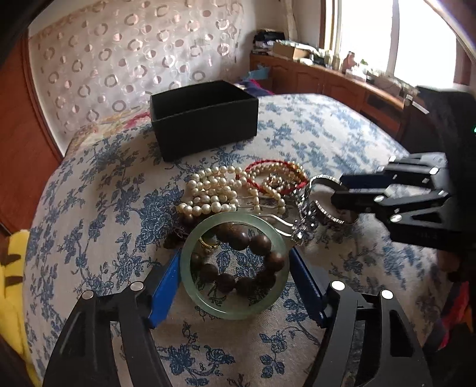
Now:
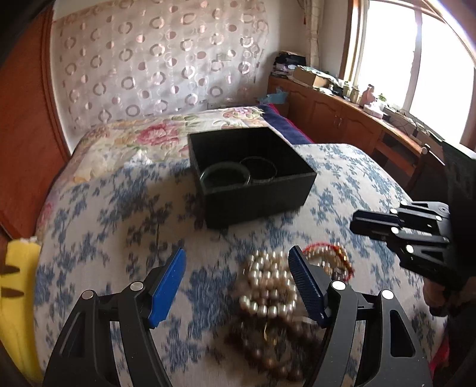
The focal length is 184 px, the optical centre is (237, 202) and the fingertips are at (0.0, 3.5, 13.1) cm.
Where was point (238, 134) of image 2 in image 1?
[194, 88]
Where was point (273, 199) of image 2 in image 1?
[219, 126]
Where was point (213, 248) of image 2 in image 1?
[166, 174]
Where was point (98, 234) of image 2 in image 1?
[79, 187]
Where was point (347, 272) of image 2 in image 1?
[301, 183]
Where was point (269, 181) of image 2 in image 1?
[210, 107]
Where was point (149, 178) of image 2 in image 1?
[123, 139]
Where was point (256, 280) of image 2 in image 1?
[196, 187]
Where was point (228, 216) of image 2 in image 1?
[178, 145]
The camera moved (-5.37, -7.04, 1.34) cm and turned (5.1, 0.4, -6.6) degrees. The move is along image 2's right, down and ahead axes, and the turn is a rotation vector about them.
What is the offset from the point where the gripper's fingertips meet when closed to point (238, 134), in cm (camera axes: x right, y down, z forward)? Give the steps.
Same point in image 1: (194, 88)
Lens distortion: too large to triangulate
Estimated depth ≈ 25.8 cm
Right of the camera ≈ 0.1 cm
Down from the camera ≈ -10.1 cm
From the fingertips = (right, down, depth) − fingertips = (0.1, -10.1, 25.8) − (0.0, 3.5, 13.1) = (0.1, -13.6, 12.7) cm
Between the fingers? no
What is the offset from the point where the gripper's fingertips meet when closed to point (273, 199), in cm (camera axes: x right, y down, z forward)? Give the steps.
Same point in image 1: (219, 126)
Lens distortion: too large to triangulate
Estimated depth ≈ 19.4 cm
Right of the camera = (x − centre x) × depth ÷ focal length = (273 − 237) × 19.4 ÷ 184 = 3.8 cm
Down from the camera = (y − centre y) × depth ÷ focal length = (199 − 202) × 19.4 ÷ 184 = -0.3 cm
From the fingertips = (right, down, depth) − fingertips = (3.8, -0.3, 19.4) − (0.0, 3.5, 13.1) = (3.8, -3.8, 6.3) cm
Between the fingers? no
